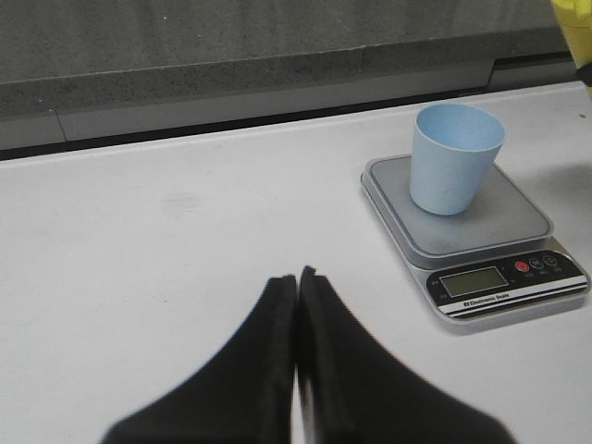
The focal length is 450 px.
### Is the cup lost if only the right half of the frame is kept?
no

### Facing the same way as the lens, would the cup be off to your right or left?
right

